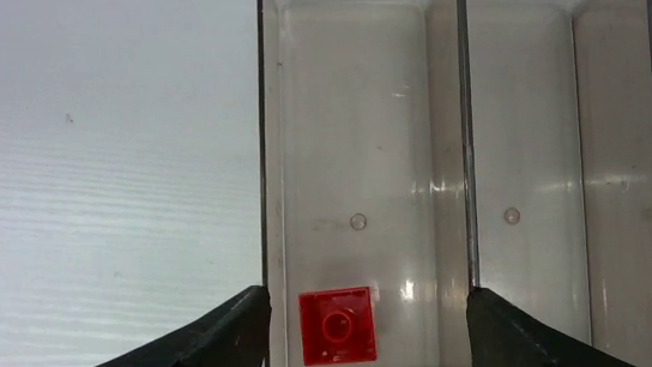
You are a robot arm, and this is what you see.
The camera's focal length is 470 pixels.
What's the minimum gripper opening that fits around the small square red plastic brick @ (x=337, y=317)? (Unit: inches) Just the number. 1.3
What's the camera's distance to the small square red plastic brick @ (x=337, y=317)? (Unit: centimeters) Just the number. 20.9
